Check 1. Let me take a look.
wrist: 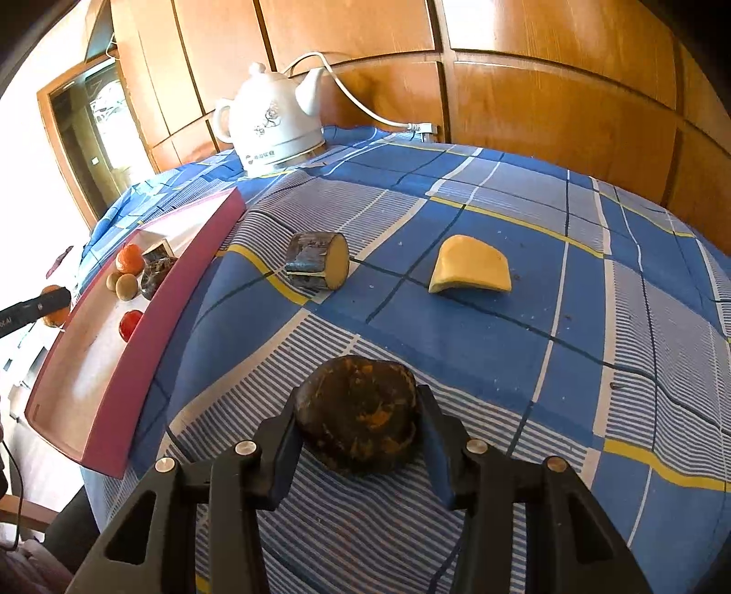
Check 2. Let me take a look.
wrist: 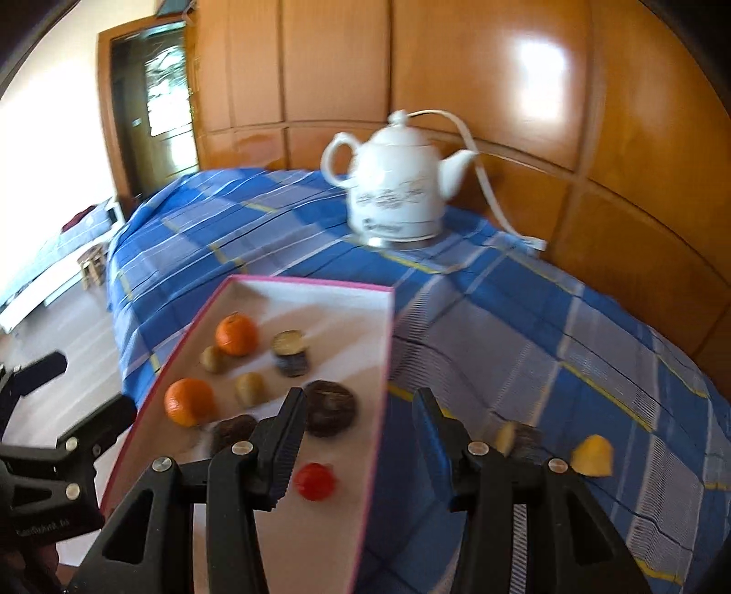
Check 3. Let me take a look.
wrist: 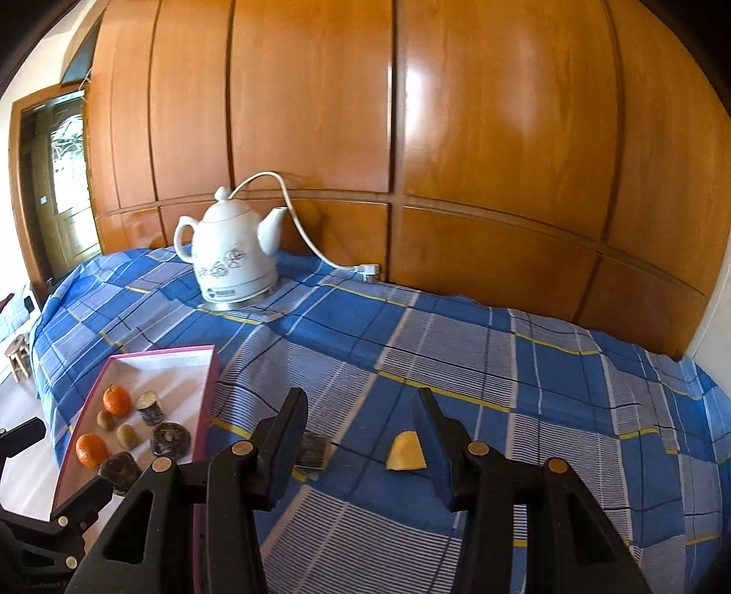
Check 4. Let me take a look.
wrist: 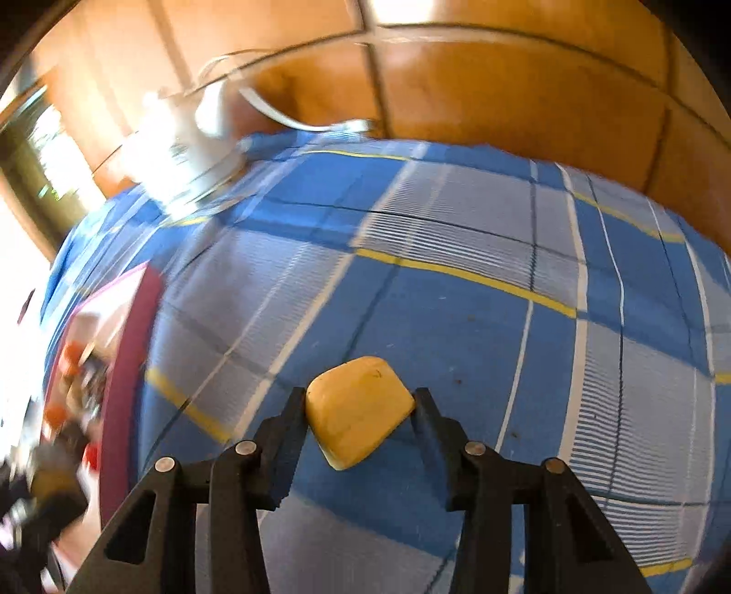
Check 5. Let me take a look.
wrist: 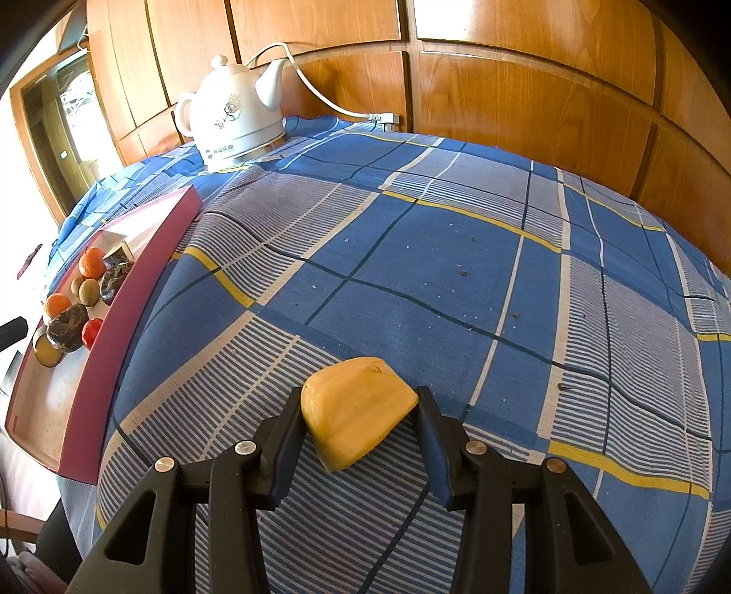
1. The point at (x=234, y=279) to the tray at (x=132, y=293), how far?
Around 0.085 m
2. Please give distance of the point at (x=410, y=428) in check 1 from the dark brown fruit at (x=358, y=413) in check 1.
Around 0.021 m
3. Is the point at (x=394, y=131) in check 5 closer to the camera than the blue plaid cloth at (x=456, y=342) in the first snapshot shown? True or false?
False
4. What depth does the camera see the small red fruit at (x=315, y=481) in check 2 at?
Around 0.152 m
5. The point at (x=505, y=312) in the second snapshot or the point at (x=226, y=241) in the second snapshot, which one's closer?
The point at (x=505, y=312) in the second snapshot
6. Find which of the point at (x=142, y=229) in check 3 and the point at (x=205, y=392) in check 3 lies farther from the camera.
The point at (x=142, y=229) in check 3
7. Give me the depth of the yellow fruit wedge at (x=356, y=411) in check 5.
Around 0.101 m
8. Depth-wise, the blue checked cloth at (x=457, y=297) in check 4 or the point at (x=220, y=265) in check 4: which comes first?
The blue checked cloth at (x=457, y=297) in check 4
